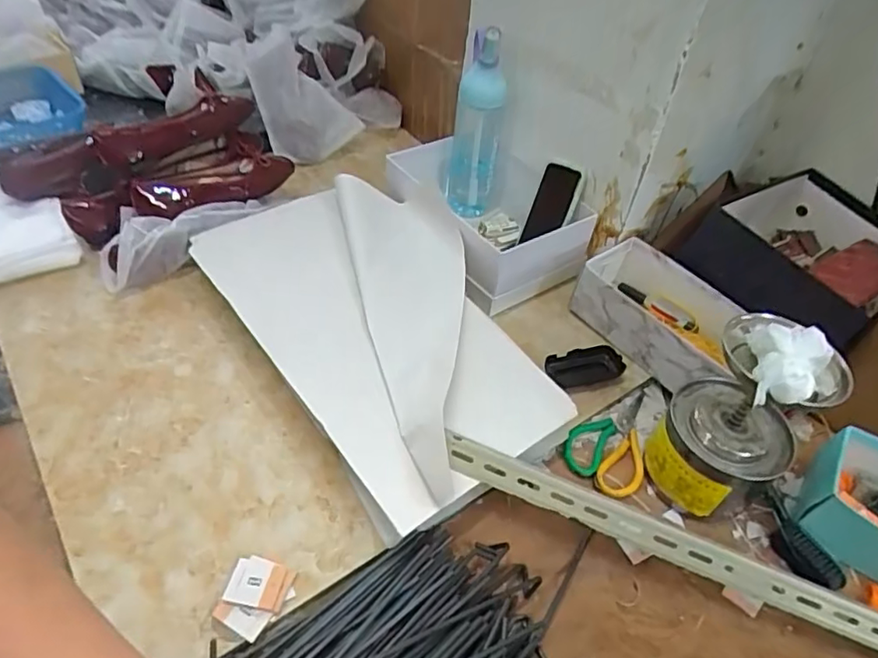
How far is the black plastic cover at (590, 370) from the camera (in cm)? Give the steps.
Edges: (548, 376), (622, 357)
Physical size ≈ 10.8 cm
Apparent size = √((622 − 548)² + (376 − 357)²) = 76 px
Focal length ≈ 590 px
Distance = focal length × physical size ÷ apparent size = 590 × 10.8 ÷ 76 = 83.8 cm
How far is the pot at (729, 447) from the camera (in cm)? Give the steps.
Edges: (654, 487), (779, 410)
Physical size ≈ 17.5 cm
Apparent size = √((779 − 654)² + (487 − 410)²) = 147 px
Distance = focal length × physical size ÷ apparent size = 590 × 17.5 ÷ 147 = 70.2 cm
